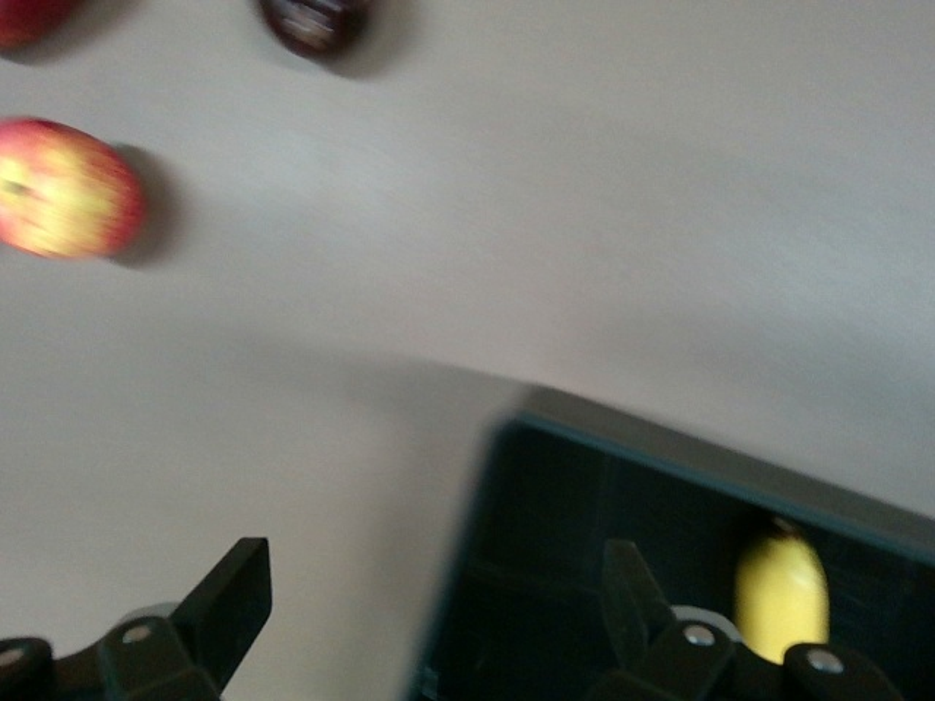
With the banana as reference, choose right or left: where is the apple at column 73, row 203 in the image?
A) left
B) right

A

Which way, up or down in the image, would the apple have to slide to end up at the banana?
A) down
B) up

A

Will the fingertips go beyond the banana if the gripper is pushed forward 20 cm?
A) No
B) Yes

B

